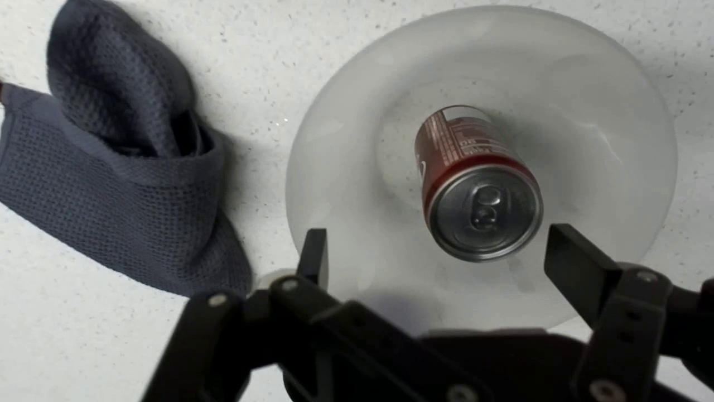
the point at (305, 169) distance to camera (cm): 22.1
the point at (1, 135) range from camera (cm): 29.4
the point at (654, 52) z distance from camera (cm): 25.2
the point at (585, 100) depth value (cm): 23.9
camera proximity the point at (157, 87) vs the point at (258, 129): point at (157, 87)
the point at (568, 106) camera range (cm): 25.8
